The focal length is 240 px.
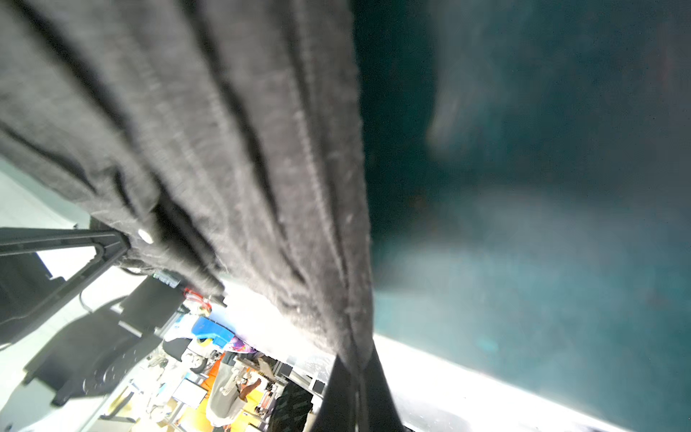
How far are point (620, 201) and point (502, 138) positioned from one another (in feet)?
0.098

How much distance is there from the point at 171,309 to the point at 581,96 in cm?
45.7

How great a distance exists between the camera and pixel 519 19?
0.139 ft

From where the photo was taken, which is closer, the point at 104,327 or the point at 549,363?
the point at 549,363

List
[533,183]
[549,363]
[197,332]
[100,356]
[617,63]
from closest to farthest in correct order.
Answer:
[617,63]
[533,183]
[549,363]
[100,356]
[197,332]

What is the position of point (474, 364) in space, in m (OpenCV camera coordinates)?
(0.079, 0.091, 0.153)

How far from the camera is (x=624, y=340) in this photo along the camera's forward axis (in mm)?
85

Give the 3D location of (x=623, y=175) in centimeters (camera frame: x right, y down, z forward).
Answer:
(5.9, -0.7, 5.2)

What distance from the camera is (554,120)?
1.97 inches

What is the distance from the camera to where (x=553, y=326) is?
0.318 ft

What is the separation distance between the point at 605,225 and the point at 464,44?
0.182 feet

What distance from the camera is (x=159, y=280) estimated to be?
1.149ft

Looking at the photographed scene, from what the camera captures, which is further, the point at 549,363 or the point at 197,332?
the point at 197,332

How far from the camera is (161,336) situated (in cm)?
34.8

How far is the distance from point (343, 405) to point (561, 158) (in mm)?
76

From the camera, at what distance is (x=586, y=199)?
0.059 metres

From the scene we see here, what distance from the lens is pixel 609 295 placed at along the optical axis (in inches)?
2.95

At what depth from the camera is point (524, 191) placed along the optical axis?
0.064 meters

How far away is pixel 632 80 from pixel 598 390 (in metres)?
0.142

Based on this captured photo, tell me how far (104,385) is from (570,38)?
483 millimetres

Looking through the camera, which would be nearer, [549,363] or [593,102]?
[593,102]

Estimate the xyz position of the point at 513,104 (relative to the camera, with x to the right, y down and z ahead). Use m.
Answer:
(0.035, -0.021, 0.051)

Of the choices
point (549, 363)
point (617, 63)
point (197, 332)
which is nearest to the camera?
point (617, 63)
